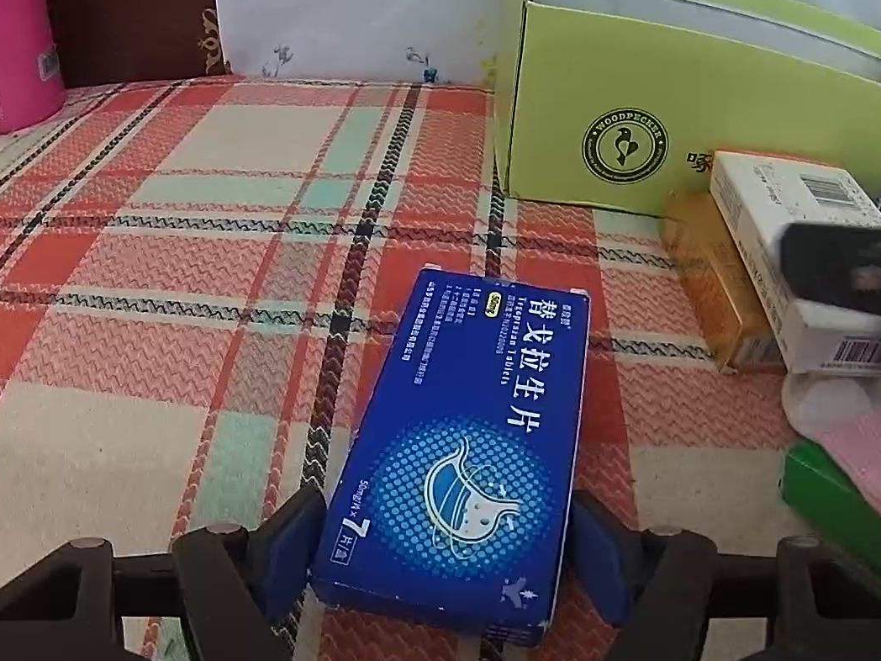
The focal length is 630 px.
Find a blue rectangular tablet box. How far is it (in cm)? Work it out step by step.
Position in the image: (461, 455)
Edge pixels: (359, 428), (573, 473)
Apparent span = √((573 − 359)² + (473 − 428)²) = 219 px
Real span ≈ 5.1 cm
Distance = focal length × real span / apparent span = 630 × 5.1 / 219 = 14.7 cm
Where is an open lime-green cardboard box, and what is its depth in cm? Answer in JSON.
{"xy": [705, 118], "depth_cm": 22.1}
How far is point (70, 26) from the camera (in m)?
0.335
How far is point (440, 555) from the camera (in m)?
0.123
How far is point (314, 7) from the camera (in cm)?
33.6
